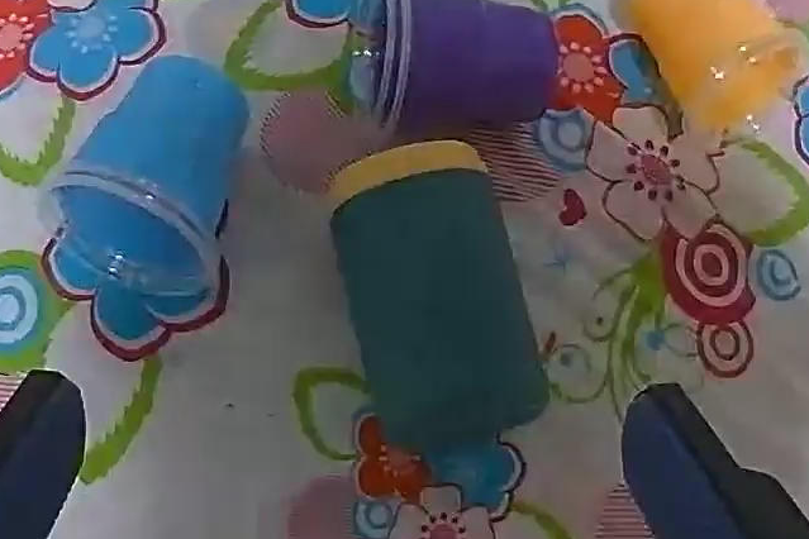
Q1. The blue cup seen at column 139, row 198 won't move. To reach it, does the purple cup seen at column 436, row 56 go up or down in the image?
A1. Down

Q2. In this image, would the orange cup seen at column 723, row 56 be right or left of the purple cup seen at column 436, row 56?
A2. Right

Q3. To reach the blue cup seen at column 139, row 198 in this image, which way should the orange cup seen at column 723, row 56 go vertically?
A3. Down

